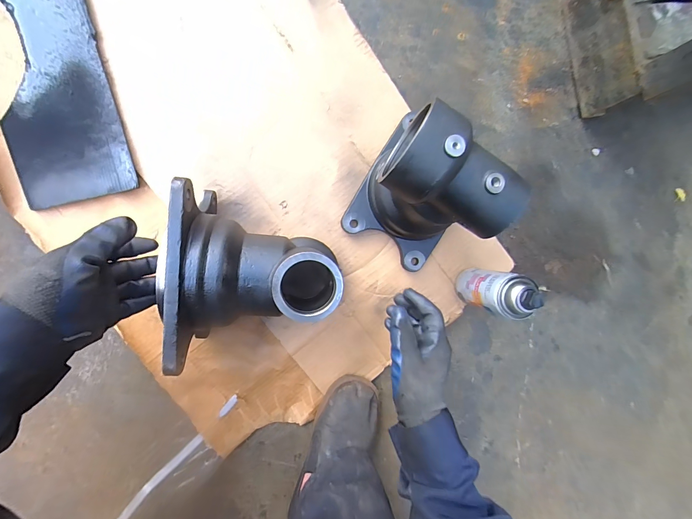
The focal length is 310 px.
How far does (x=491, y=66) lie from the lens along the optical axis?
541 mm

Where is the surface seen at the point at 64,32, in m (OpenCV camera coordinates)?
(-0.363, -0.292, 0.402)

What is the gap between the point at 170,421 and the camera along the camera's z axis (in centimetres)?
45.1

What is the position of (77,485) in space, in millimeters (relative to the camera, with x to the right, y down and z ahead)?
(-397, 334, 460)

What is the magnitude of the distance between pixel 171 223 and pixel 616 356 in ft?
2.627

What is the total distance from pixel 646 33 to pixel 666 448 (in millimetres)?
803

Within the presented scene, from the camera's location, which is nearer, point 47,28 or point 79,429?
point 47,28

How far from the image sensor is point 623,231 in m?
0.606

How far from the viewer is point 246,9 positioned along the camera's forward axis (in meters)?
0.448

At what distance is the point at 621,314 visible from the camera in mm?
612

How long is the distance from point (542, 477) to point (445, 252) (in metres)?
0.479

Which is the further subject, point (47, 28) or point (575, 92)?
point (575, 92)

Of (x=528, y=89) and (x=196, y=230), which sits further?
(x=528, y=89)

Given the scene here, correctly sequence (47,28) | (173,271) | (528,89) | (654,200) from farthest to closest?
(654,200) > (528,89) > (47,28) > (173,271)

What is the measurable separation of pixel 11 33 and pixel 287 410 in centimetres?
64.4

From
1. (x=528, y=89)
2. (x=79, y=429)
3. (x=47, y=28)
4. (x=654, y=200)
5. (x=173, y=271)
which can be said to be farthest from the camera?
(x=654, y=200)

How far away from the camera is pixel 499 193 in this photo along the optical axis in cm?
32.2

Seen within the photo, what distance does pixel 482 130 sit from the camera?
539 millimetres

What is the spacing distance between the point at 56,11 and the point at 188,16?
156mm

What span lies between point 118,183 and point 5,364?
27.8 centimetres

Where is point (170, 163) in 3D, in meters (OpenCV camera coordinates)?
(-0.253, -0.138, 0.449)

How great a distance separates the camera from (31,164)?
41.4 centimetres

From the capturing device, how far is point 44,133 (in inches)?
16.15
